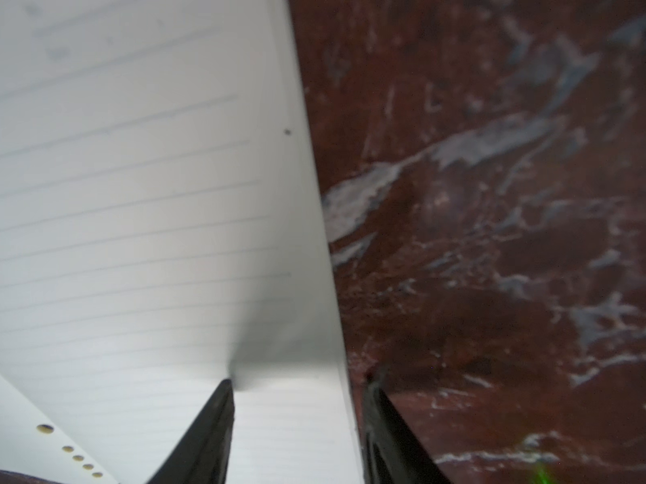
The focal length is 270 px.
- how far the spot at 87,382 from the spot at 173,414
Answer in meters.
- 0.037 meters
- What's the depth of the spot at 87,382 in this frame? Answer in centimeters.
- 10.2 centimeters or so.
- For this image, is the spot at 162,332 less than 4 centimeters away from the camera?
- no
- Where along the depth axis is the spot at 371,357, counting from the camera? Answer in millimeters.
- I'd say 90 millimeters.
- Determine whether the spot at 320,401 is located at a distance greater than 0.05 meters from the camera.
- yes
